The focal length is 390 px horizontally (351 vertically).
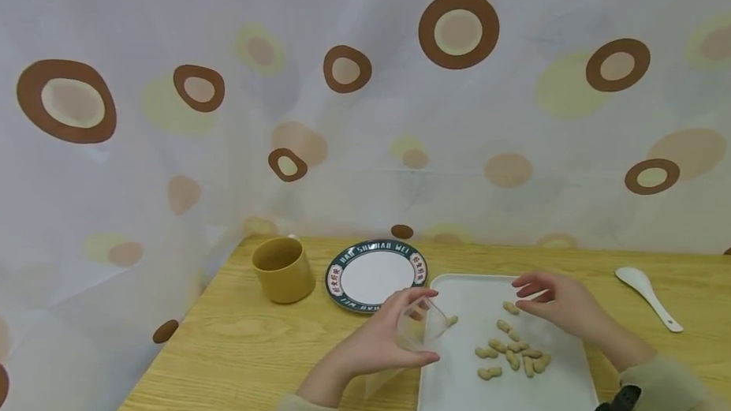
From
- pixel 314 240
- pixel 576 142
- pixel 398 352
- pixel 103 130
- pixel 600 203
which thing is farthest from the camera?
pixel 314 240

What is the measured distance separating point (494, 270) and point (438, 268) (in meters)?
0.099

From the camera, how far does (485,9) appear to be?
45.2 cm

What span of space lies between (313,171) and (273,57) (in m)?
0.221

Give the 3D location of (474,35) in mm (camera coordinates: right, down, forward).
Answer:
(137, -238, 474)

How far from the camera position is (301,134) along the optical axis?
2.096ft

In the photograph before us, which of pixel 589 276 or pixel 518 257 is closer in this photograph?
pixel 589 276

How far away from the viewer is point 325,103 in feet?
1.924

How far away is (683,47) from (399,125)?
0.373 metres

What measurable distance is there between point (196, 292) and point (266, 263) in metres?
0.175

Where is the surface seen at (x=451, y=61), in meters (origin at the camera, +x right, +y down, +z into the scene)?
(0.114, -0.212, 0.503)

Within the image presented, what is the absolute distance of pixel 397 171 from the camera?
2.133ft

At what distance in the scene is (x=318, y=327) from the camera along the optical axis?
62.9cm

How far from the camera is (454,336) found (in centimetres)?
57.4

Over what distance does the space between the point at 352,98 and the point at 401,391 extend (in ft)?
1.478

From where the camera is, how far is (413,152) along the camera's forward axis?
2.023 feet

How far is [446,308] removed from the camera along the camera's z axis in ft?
2.006

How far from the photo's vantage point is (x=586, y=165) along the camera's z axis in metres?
0.564

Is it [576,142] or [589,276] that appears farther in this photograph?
[589,276]

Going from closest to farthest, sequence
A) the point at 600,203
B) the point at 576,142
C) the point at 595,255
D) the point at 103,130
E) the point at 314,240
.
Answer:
the point at 103,130 < the point at 576,142 < the point at 600,203 < the point at 595,255 < the point at 314,240

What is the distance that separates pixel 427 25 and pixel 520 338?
49.4cm

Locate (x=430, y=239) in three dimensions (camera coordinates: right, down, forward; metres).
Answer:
(0.126, 0.074, 0.754)

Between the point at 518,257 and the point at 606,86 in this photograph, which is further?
the point at 518,257
